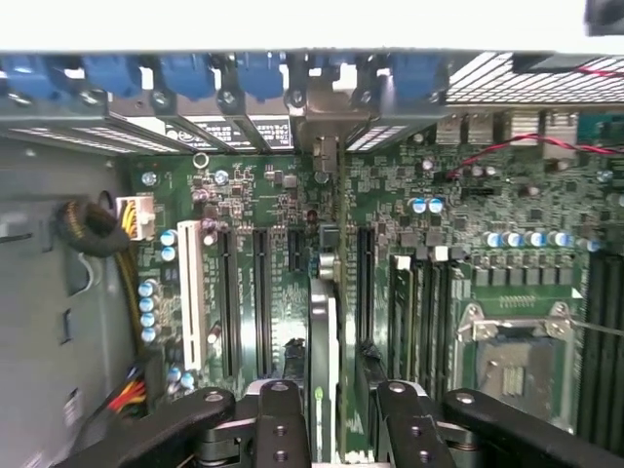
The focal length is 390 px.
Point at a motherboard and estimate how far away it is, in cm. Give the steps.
Pixel: (460, 273)
Edge pixels: (143, 317), (589, 276)
Span in the image = sqrt((589 - 143)^2 + (317 - 276)^2) = 448 px
True span ≈ 27.1 cm
Depth = focal length * true span / span in the image = 390 * 27.1 / 448 = 23.6 cm
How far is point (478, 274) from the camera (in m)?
0.228
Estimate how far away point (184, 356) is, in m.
0.230
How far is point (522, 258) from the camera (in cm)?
23.3
